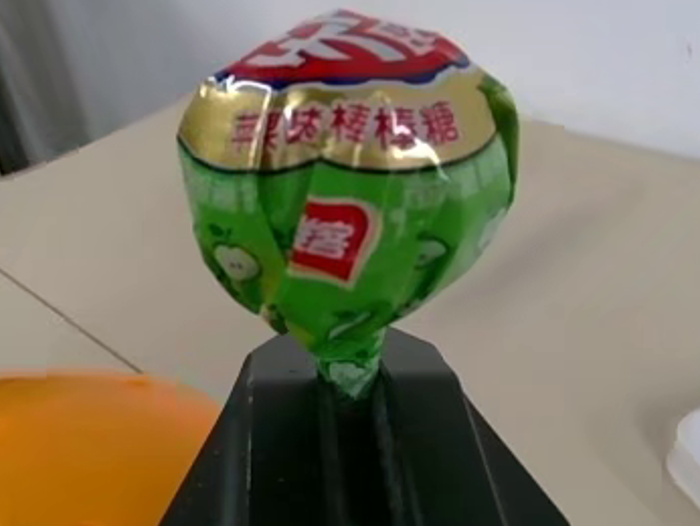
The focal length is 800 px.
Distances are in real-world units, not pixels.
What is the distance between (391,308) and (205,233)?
1.8 cm

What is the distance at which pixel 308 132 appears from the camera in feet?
0.218

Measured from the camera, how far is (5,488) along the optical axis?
0.103 m

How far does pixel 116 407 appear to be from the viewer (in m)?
0.122

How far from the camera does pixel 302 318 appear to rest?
7.2 cm

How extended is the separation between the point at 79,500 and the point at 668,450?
296mm

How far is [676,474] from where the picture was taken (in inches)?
12.72

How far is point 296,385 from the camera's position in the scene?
0.076m

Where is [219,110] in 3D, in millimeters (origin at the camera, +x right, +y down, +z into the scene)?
(-11, -13, 70)

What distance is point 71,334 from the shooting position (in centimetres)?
46.6

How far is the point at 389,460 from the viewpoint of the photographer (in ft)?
0.226

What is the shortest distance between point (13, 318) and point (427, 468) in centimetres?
47.4

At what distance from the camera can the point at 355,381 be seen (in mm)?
77

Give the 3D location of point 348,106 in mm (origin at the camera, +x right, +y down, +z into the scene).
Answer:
(0, -13, 67)

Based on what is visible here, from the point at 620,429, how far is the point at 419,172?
0.317 m

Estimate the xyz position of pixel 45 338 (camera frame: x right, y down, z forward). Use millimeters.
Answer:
(-183, 46, 467)

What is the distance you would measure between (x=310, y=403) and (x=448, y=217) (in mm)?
22
